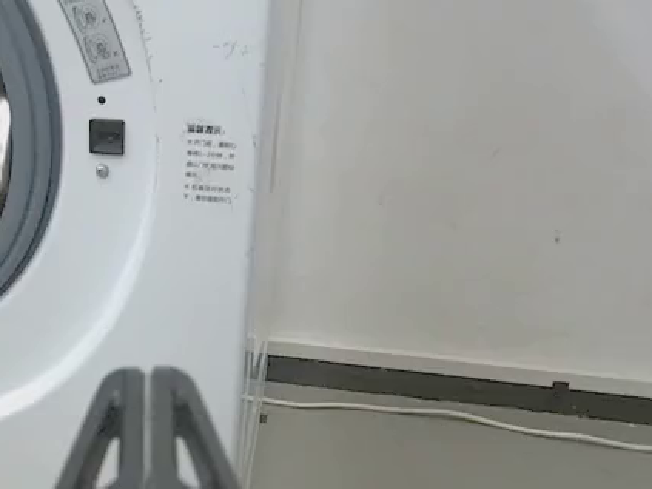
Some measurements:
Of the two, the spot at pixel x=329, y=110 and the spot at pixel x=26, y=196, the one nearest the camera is the spot at pixel x=26, y=196.
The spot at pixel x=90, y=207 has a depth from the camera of 48.4 centimeters.
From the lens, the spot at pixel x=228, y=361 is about 49.9 centimeters away.
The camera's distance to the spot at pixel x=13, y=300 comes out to 50.8 centimeters.
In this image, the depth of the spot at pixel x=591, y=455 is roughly 105.7 centimeters.
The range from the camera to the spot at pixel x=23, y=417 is 52.1 centimeters.
